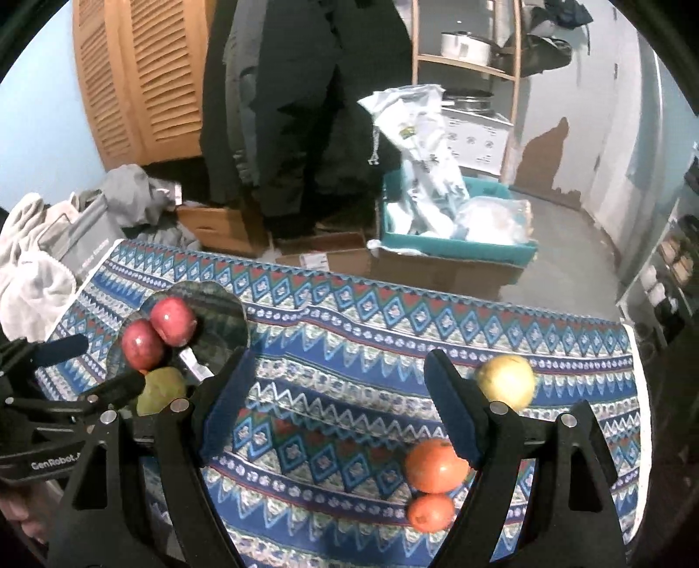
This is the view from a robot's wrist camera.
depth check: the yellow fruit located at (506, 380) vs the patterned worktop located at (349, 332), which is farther Depth comparison of the yellow fruit located at (506, 380) and the patterned worktop located at (349, 332): the farther is the patterned worktop.
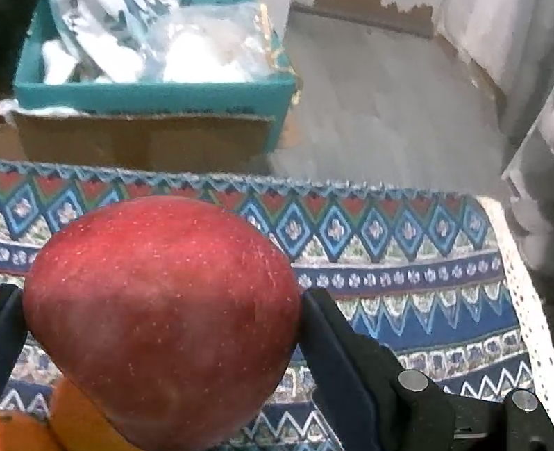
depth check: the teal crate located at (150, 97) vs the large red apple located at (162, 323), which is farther Depth comparison of the teal crate located at (150, 97) and the large red apple located at (162, 323): the farther is the teal crate.
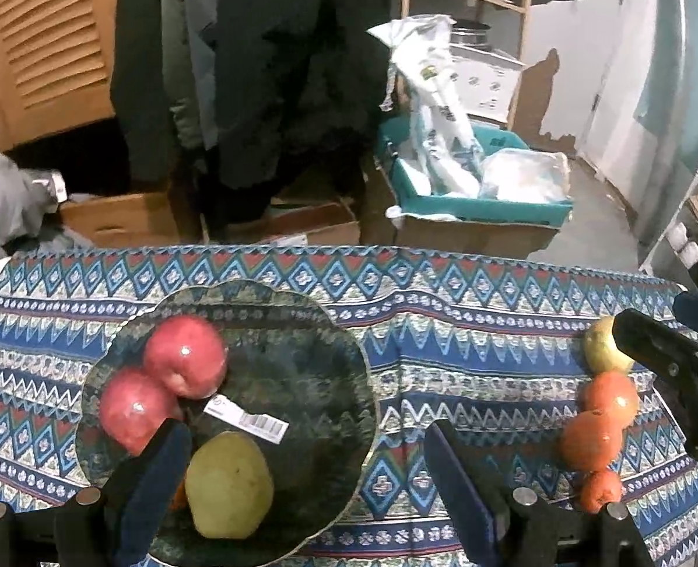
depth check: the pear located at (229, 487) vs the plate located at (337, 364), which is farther Depth comparison of the pear located at (229, 487) and the plate located at (337, 364): the farther is the plate.
